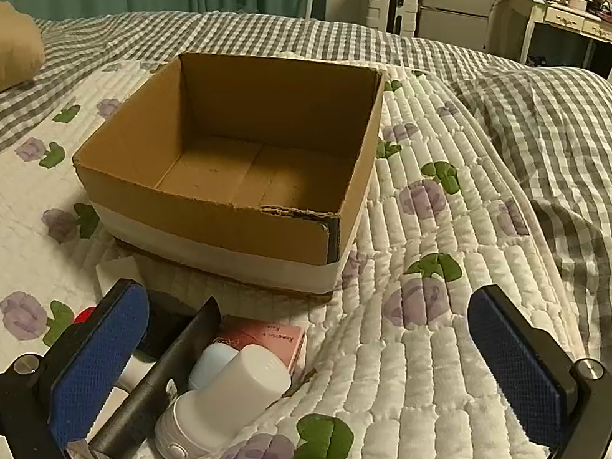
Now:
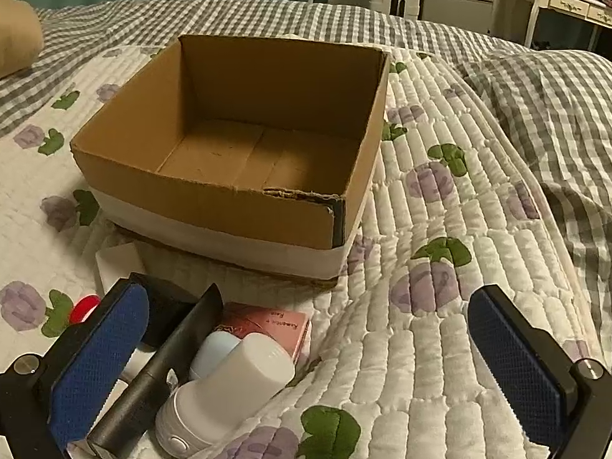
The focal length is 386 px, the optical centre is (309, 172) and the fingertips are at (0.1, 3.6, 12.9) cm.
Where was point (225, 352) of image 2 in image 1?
[223, 363]
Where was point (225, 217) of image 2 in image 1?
[223, 233]
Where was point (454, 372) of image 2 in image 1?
[443, 382]
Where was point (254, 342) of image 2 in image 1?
[251, 354]
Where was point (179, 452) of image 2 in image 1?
out of view
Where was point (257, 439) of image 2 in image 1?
[254, 446]
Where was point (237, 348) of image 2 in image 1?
[235, 359]
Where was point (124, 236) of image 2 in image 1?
[124, 249]
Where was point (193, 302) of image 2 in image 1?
[192, 315]
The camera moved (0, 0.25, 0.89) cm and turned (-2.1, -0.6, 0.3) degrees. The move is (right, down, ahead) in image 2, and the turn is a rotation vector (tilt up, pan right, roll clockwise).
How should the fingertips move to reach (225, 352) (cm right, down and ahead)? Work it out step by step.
Same point in image 1: (223, 363)
Lens distortion: too large to triangulate
Depth ≈ 22.0 cm
Right of the camera ≈ -5.3 cm
Down from the camera ≈ 11.3 cm
From the fingertips = (right, down, depth) - fingertips = (-5.3, 11.3, 22.0) - (0.1, 3.6, 12.9) = (-5.4, 7.7, 9.1) cm
Between the fingers? no
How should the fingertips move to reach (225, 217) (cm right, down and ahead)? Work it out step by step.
Same point in image 1: (223, 233)
Lens distortion: small
Without the rotation = (223, 233) rotated by (2.1, 0.6, -0.3) degrees = (228, 219)
Disparity in x = 228 - 225 = 3 px, too small to triangulate
Depth ≈ 24.6 cm
Right of the camera ≈ -5.5 cm
Down from the camera ≈ 2.9 cm
From the fingertips = (right, down, depth) - fingertips = (-5.5, 2.9, 24.6) - (0.1, 3.6, 12.9) = (-5.6, -0.7, 11.7) cm
Between the fingers? no
